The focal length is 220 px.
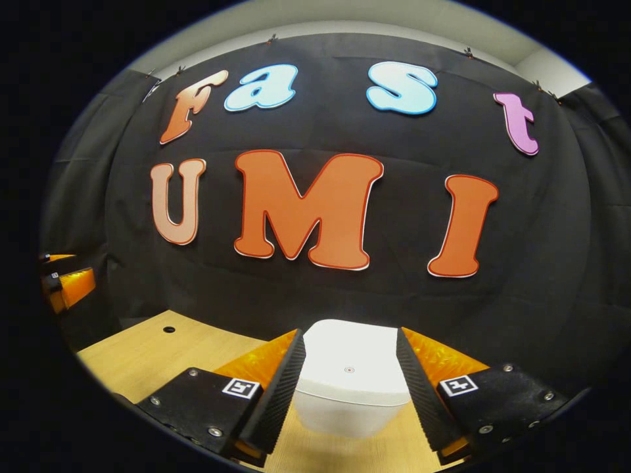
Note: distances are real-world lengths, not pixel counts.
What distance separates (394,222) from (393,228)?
18 mm

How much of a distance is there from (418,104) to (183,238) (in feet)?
2.587

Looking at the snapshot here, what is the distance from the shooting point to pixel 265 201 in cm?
48.4

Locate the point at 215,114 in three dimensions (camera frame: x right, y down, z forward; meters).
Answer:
(-0.309, -0.401, 0.468)

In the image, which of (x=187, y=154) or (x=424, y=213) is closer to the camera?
(x=424, y=213)

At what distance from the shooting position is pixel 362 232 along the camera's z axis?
471mm

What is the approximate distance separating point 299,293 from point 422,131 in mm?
567

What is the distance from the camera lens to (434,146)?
0.397m

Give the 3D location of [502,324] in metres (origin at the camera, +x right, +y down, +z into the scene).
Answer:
(0.571, 0.316, 0.404)

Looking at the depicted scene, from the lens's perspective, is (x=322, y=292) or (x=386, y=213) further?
(x=322, y=292)

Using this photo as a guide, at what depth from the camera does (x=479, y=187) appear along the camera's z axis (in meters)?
0.389

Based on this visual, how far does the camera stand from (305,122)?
0.437m

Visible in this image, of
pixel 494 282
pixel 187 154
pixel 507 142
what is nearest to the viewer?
pixel 507 142

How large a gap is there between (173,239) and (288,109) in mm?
560

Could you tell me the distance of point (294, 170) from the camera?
460mm

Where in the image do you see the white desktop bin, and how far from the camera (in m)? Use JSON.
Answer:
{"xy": [350, 387], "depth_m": 0.200}

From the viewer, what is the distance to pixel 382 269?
492mm

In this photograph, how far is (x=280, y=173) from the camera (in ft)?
1.515
